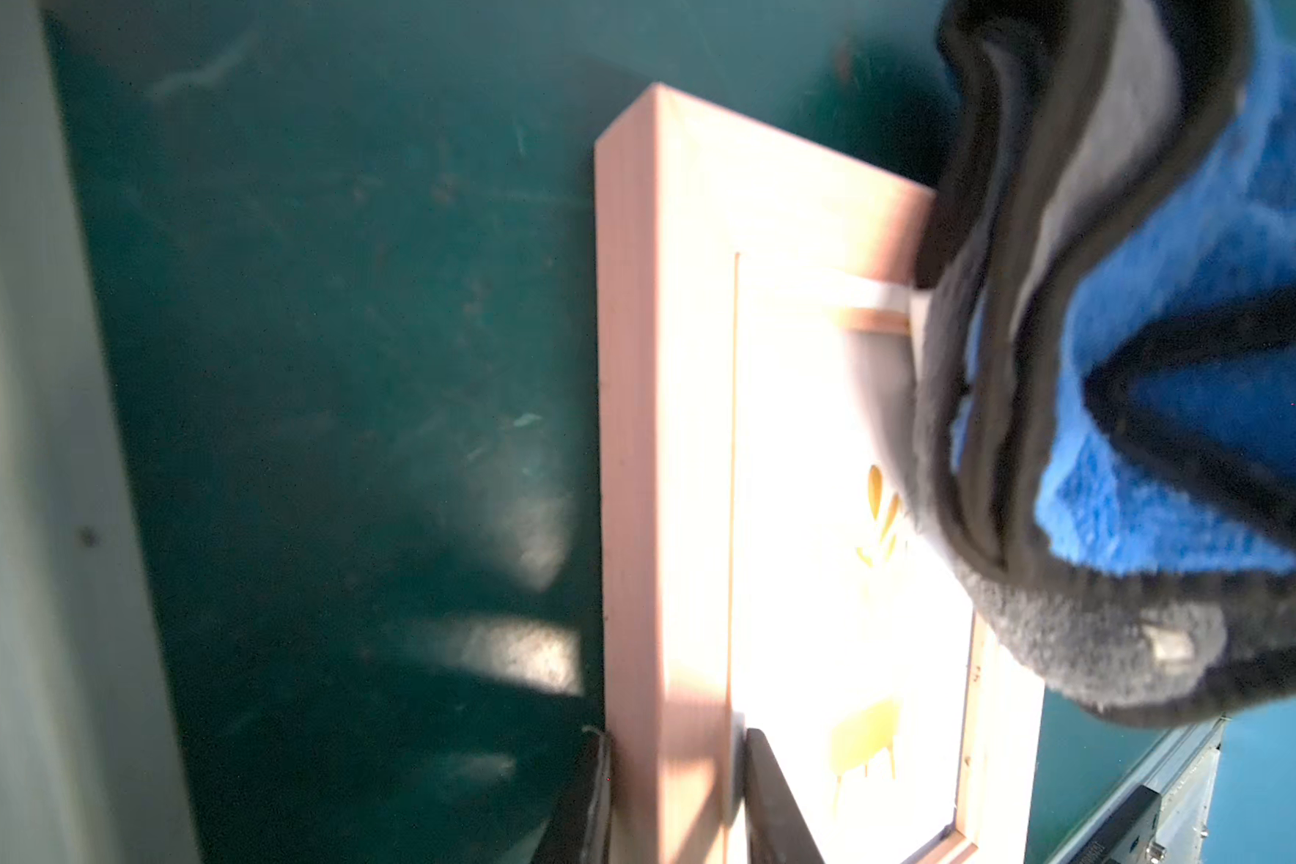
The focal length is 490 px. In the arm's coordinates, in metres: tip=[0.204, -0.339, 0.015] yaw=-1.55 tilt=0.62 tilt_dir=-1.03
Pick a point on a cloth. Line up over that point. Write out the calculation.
Cloth: at (1166, 411)
Spot straight below the gripper: (662, 699)
Gap right in the image ≈ 0.088 m
Gap up in the image ≈ 0.053 m
Image right, in the arm's axes = (cos(yaw), sin(yaw)) = (cos(-1.55), sin(-1.55)) = (0.021, -1.000)
Image up, in the arm's axes = (-sin(yaw), cos(yaw)) = (1.000, 0.021)
Move = gap right × image right + gap up × image up = 0.088 × (0.021, -1.000) + 0.053 × (1.000, 0.021) = (0.055, -0.087) m
Goal = tip + move = (0.204, -0.339) + (0.055, -0.087) = (0.259, -0.426) m
Distance to move = √(0.055² + (-0.087)²) = 0.103 m
Lined up to begin with (within 0.02 m)? 0.103 ≥ 0.02, so no
